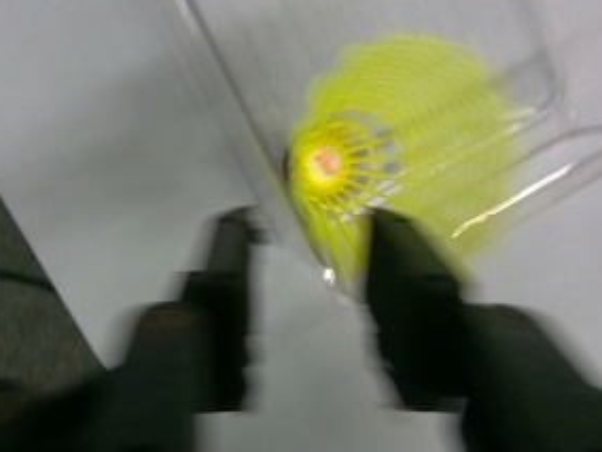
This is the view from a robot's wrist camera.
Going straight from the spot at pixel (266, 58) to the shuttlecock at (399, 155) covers 73 mm.
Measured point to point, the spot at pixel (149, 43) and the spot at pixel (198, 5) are 24 mm apart.
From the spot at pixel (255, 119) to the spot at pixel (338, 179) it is 45 mm.
